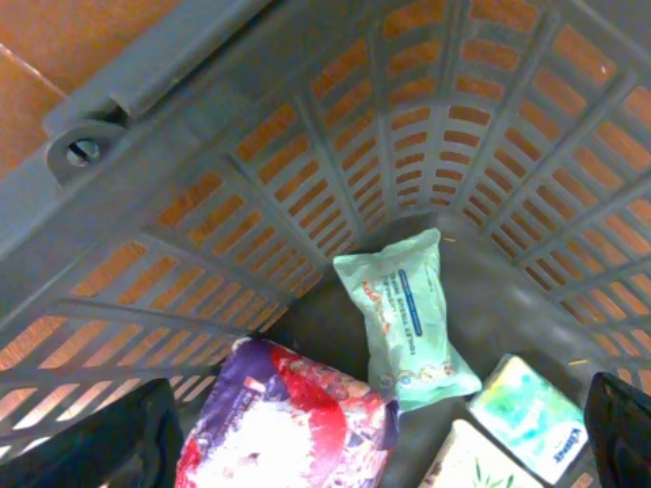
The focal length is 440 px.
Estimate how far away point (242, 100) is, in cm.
13.8
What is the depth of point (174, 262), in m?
0.177
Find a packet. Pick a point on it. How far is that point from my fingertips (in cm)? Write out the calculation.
Where the fingertips would meet: pixel (382, 401), depth ≈ 9.5 cm
Packet: pixel (418, 368), depth ≈ 30.1 cm
Forward = object depth - fingertip depth = 30.1 - 9.5 = 20.6 cm
Right of the fingertips ≈ 2.3 cm
Down from the fingertips ≈ 5.0 cm
Distance = √(forward² + right² + down²) = √(20.6² + 2.3² + 5.0²) = 21.3 cm
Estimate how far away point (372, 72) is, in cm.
17.8
